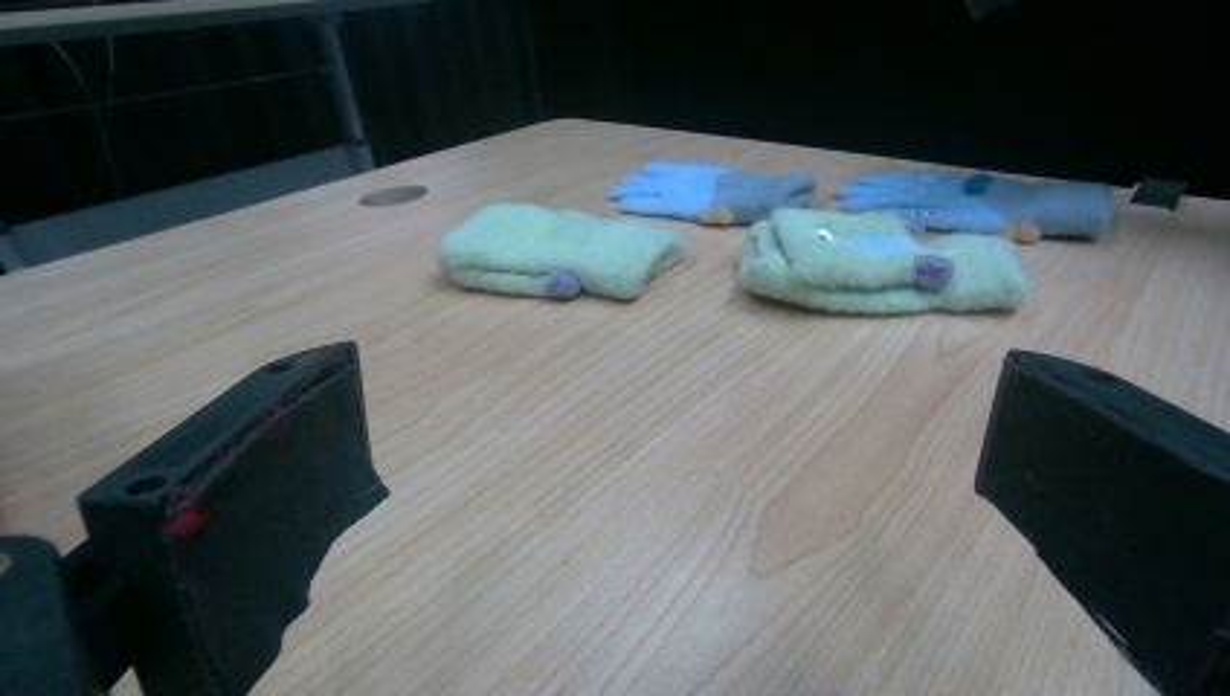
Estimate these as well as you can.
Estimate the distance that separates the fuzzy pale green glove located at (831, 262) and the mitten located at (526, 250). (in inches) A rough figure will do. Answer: Just about 6in.
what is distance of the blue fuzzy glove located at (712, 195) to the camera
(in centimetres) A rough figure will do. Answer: The blue fuzzy glove located at (712, 195) sits about 38cm away.
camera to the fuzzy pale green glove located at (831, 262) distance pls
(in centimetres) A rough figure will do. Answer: Roughly 26cm.
